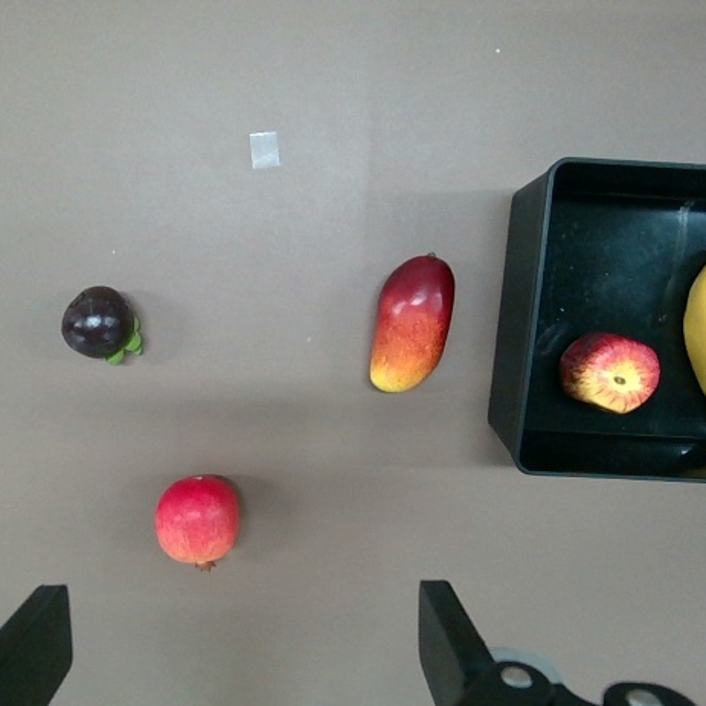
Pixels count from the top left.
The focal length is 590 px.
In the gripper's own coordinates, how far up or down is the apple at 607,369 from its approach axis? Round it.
0.04 metres up
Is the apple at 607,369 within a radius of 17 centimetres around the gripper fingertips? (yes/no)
no
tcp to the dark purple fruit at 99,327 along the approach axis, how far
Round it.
0.34 metres
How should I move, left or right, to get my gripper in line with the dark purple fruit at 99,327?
left
